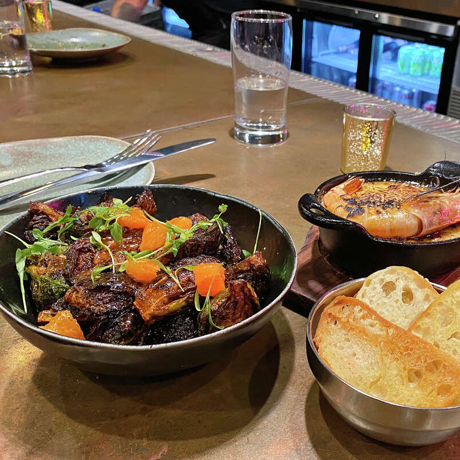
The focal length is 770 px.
Work out which of point <256, 372> and the toasted baguette slice @ <385, 357> is closer to the camera. -> Should be the toasted baguette slice @ <385, 357>.
What's the camera's distance to the whole shrimp? -> 56.6 centimeters from the camera.
Taking depth into account, what's the distance between the drinking glass @ <260, 75> and the whole shrimp @ <399, 208>? -> I get 31.5 centimeters.
